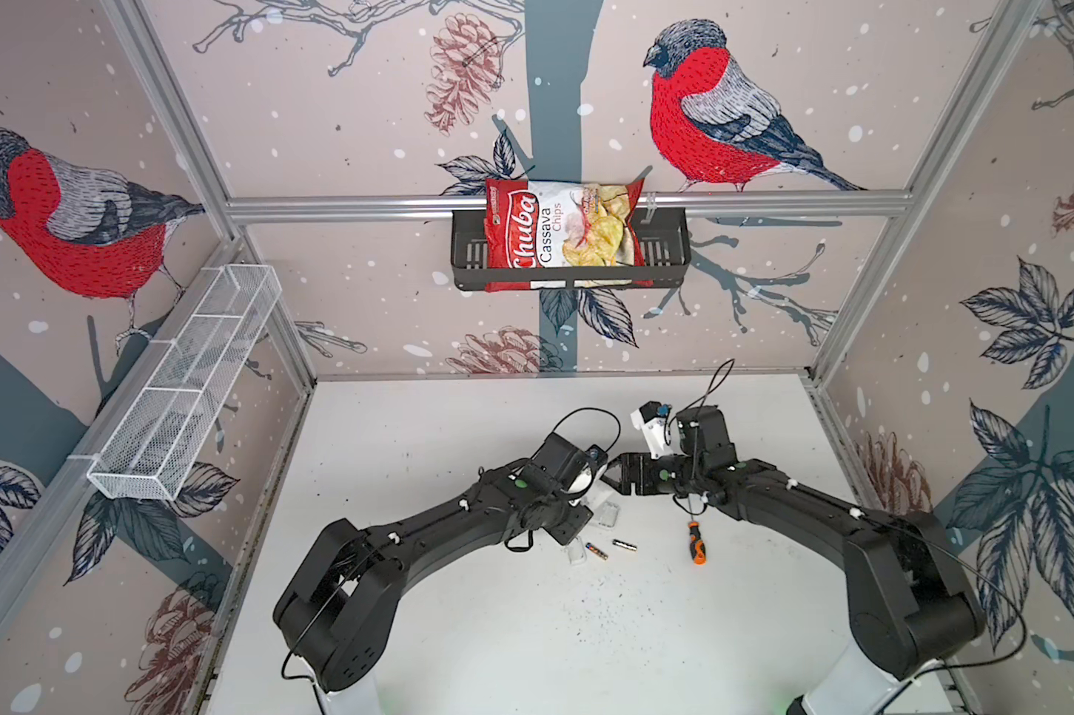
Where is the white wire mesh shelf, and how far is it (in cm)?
(152, 448), 71.8 cm
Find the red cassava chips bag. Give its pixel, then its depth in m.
(530, 222), 0.885 m
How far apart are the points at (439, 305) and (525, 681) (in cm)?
73.3
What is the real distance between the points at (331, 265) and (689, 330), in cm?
76.6
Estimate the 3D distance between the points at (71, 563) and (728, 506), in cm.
81.9
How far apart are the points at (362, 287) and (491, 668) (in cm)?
76.4
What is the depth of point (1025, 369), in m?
0.731
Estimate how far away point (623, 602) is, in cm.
89.6
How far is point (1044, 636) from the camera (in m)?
0.725
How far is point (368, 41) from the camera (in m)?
0.791
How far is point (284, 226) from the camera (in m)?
1.007
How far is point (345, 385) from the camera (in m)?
1.254
